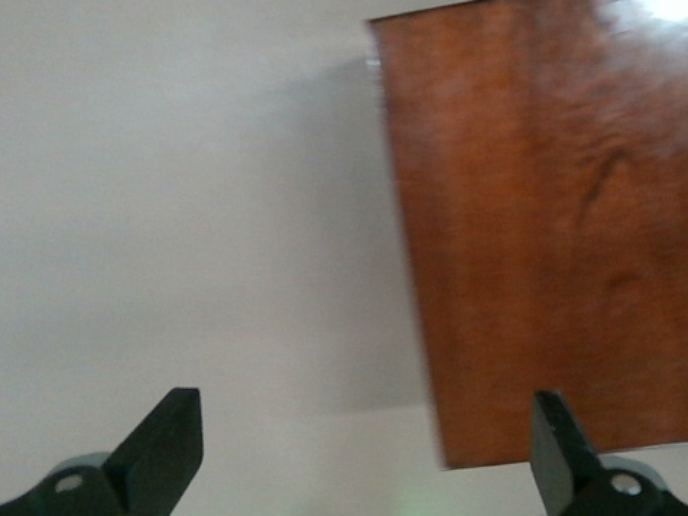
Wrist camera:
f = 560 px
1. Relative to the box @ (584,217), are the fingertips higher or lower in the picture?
lower
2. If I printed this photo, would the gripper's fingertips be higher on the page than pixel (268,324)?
no
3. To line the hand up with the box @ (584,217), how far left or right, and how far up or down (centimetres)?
right: 13.9cm; up: 3.5cm
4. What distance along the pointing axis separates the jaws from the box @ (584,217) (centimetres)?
23.2cm
